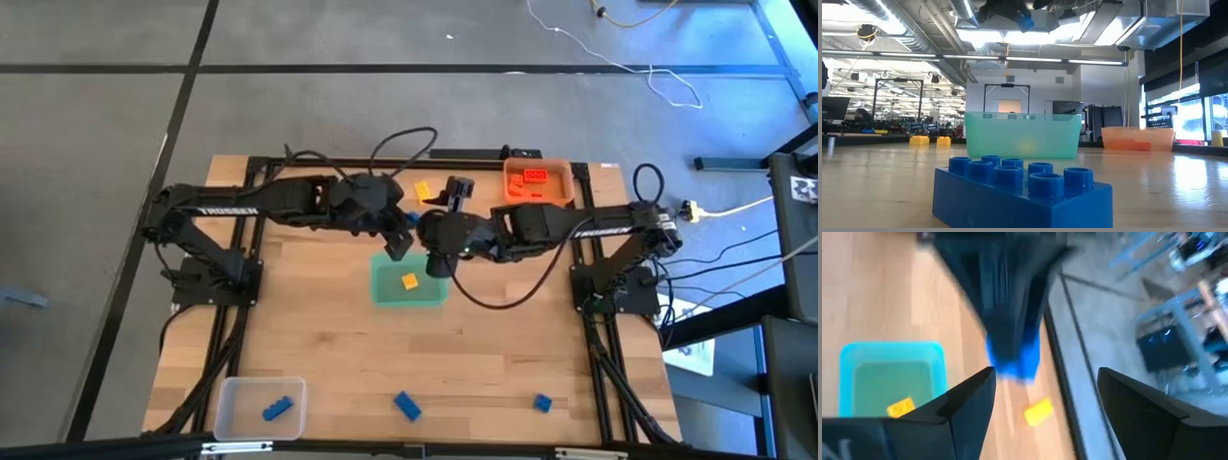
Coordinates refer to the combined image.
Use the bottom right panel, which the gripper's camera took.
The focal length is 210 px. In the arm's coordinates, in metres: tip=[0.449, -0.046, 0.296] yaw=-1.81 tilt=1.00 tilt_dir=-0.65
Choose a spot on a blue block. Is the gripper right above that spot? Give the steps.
Blue block: at (1028, 361)
Going straight down, the gripper lands at: (929, 435)
Gap right in the picture ≈ 0.004 m
Gap up in the picture ≈ 0.022 m
Picture right, in the arm's axes = (cos(yaw), sin(yaw)) = (cos(-1.81), sin(-1.81)) = (-0.237, -0.972)
Picture up, in the arm's axes = (-sin(yaw), cos(yaw)) = (0.972, -0.237)
Move = gap right · picture right + gap up · picture up = 0.004 · (-0.237, -0.972) + 0.022 · (0.972, -0.237) = (0.020, -0.009) m
Target = tip + move = (0.449, -0.046) + (0.020, -0.009) = (0.469, -0.055) m
Distance to move = √(0.020² + (-0.009)²) = 0.022 m
Lined up (within 0.02 m)? 0.022 ≥ 0.02, so no
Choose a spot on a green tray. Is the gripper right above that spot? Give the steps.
Green tray: at (888, 375)
Going straight down, the gripper lands at: (929, 435)
Gap right in the picture ≈ -0.084 m
Gap up in the picture ≈ 0.086 m
Picture right, in the arm's axes = (cos(yaw), sin(yaw)) = (cos(-1.81), sin(-1.81)) = (-0.237, -0.972)
Picture up, in the arm's axes = (-sin(yaw), cos(yaw)) = (0.972, -0.237)
Move = gap right · picture right + gap up · picture up = -0.084 · (-0.237, -0.972) + 0.086 · (0.972, -0.237) = (0.103, 0.061) m
Target = tip + move = (0.449, -0.046) + (0.103, 0.061) = (0.552, 0.015) m
Distance to move = √(0.103² + 0.061²) = 0.120 m
Lined up (within 0.02 m)? 0.120 ≥ 0.02, so no
